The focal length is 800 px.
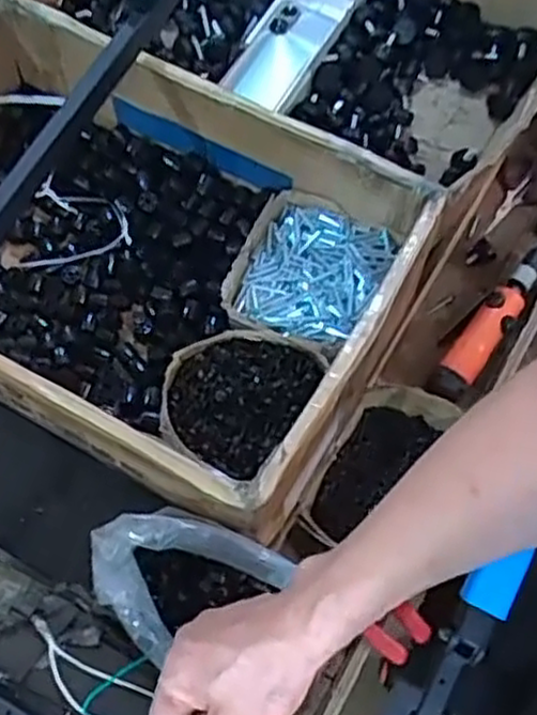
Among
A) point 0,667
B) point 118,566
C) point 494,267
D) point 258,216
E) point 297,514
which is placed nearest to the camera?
point 0,667

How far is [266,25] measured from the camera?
943 millimetres

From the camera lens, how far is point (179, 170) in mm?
886

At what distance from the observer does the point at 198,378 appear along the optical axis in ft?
2.497

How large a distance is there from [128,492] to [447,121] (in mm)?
567

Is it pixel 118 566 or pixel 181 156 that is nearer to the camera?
pixel 118 566

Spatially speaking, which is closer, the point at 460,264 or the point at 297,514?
the point at 297,514

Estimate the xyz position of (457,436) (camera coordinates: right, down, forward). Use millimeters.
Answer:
(107, 46, 455)

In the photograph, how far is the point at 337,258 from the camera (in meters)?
0.803

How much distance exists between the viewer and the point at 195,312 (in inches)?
32.69

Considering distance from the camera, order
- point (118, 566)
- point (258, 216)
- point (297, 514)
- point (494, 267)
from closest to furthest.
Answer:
point (118, 566) < point (297, 514) < point (258, 216) < point (494, 267)

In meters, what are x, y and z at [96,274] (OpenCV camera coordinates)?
(-0.188, -0.091, 0.872)

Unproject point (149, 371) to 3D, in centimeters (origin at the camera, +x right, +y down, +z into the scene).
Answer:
(-12.3, 1.5, 81.8)

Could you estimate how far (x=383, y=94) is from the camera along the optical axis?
3.154 ft

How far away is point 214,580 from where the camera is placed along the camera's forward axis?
696 mm

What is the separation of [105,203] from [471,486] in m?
0.585

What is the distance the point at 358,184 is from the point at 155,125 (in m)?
0.257

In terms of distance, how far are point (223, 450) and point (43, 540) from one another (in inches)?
8.80

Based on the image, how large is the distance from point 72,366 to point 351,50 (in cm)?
48.9

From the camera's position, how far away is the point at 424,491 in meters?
0.453

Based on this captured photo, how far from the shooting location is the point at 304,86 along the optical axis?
0.914 meters

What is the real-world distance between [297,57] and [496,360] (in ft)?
1.399

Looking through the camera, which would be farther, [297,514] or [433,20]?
[433,20]
